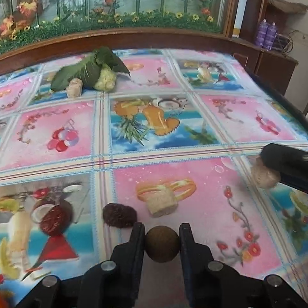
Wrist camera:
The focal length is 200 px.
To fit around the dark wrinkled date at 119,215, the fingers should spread 1.9cm.
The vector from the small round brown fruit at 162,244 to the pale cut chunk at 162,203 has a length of 5.4cm.
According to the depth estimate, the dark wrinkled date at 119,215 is 14.4cm from the camera.
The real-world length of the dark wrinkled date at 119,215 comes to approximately 2.8cm.
